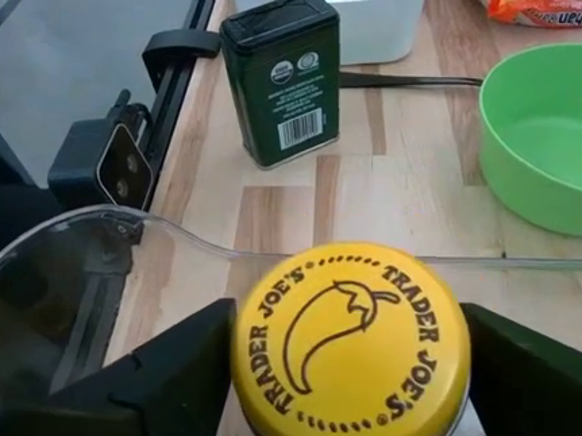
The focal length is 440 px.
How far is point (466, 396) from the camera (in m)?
0.082
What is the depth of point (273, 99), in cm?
23.8
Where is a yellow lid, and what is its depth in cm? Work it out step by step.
Location: (353, 352)
Edges: (232, 359), (469, 359)
Size in the image = 469 - 232 = 237 px
Real size ≈ 4.5 cm
Distance = focal length · real size / size in the image = 440 · 4.5 / 237 = 8.4 cm
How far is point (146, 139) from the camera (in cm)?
29.5
